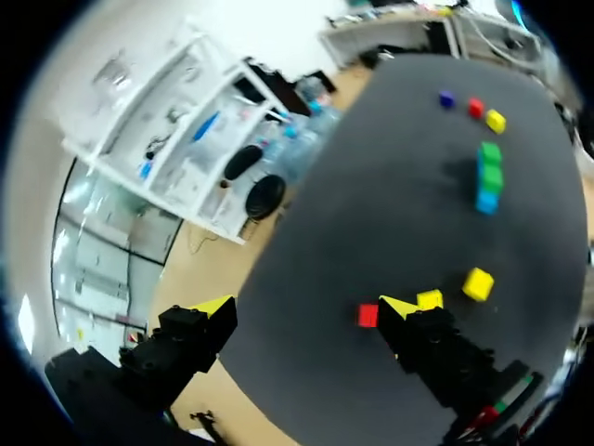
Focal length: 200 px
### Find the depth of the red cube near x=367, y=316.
23.1 cm

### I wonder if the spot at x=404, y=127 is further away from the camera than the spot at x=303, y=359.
Yes

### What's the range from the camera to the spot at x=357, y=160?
38.2 cm

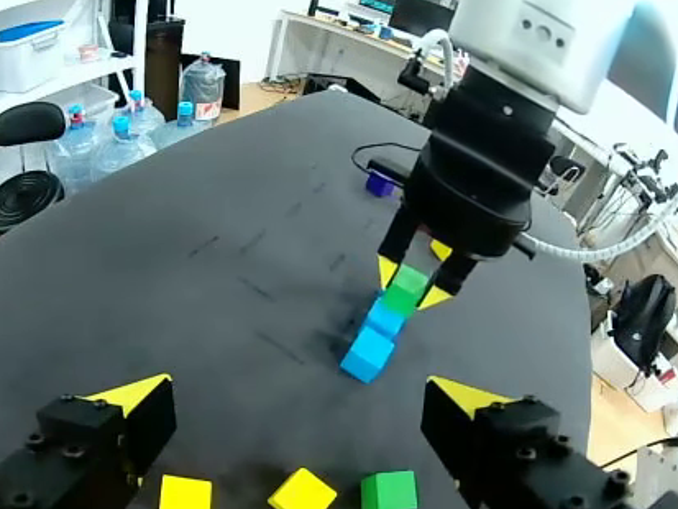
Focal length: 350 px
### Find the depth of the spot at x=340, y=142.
58.7 cm

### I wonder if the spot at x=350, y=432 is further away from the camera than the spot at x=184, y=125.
No

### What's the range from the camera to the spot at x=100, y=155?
97.5 cm

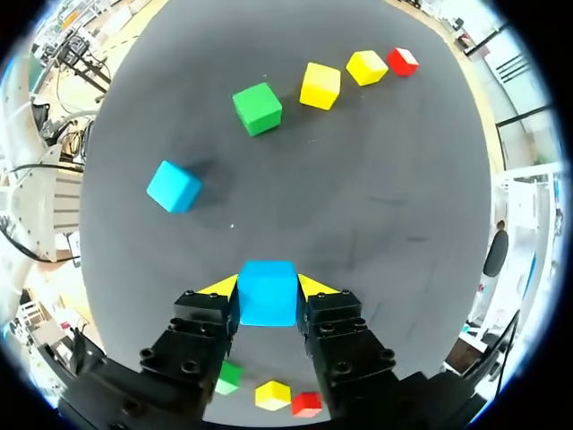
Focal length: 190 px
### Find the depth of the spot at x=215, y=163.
15.7 cm

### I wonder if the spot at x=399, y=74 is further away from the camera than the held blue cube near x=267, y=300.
Yes

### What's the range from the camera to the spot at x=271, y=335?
15.8 cm

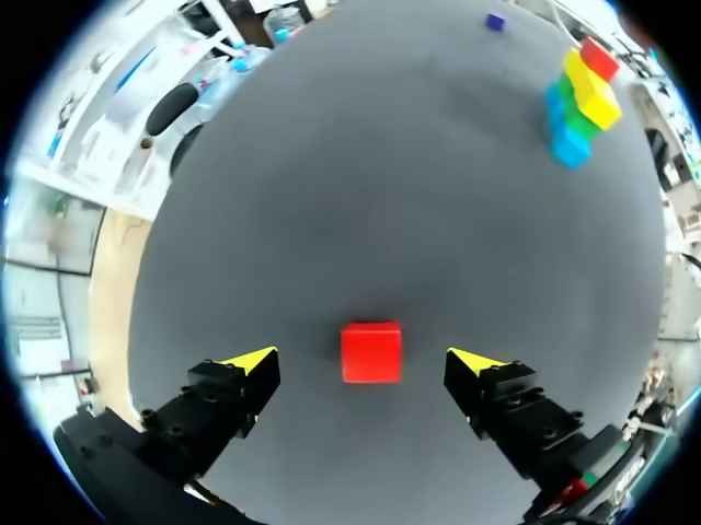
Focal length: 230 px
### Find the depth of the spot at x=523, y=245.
13.7 cm

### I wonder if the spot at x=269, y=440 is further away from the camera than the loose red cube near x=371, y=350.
Yes

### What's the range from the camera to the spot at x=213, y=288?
16.2 cm

